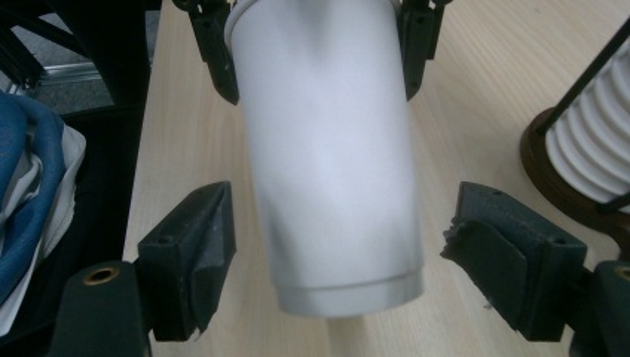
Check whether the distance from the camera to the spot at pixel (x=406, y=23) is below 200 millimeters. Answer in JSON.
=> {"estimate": true}
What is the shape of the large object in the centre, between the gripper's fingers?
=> Roughly cylindrical
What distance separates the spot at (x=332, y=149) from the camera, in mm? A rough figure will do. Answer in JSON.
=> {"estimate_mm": 100}
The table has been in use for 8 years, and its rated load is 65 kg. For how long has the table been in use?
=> 8 years
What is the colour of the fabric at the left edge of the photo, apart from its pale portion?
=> Blue
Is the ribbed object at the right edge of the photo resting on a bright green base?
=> No, the base of the ribbed object is dark brown.
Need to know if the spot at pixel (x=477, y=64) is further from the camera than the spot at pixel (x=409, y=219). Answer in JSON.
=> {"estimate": true}
